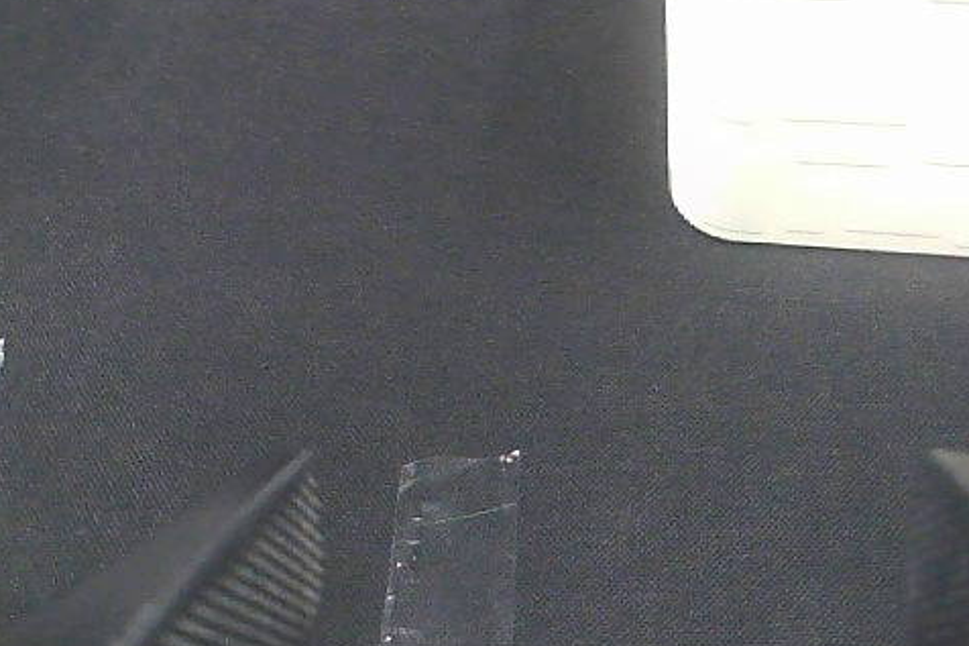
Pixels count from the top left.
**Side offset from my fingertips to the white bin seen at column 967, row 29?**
right: 11.7 cm

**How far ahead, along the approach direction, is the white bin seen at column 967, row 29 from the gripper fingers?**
22.6 cm

